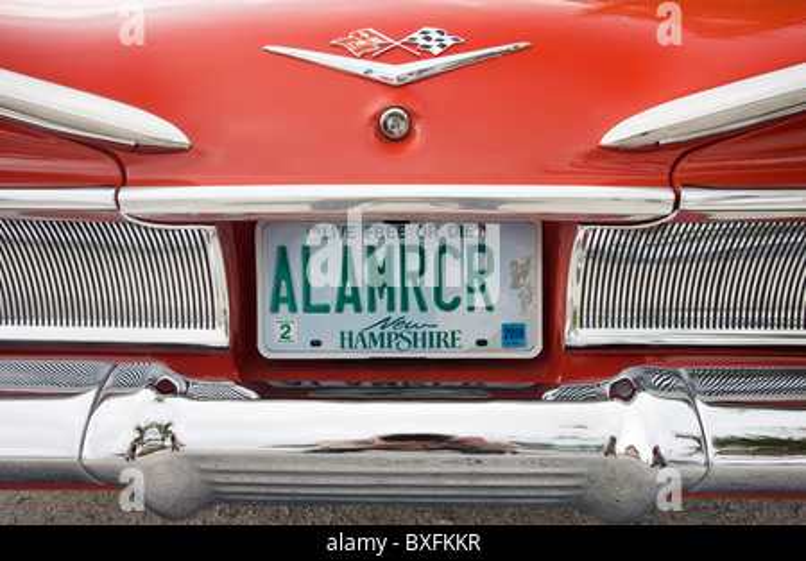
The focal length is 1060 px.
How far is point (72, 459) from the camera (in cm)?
114.0
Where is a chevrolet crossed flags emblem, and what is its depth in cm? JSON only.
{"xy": [396, 70], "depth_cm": 113.1}
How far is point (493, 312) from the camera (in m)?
1.205
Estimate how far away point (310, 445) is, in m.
1.118
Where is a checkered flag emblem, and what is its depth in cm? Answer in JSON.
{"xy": [432, 40], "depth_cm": 114.3}
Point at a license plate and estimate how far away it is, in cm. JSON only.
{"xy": [400, 291], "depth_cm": 119.5}
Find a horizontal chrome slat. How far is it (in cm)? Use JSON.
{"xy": [398, 201], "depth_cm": 111.4}
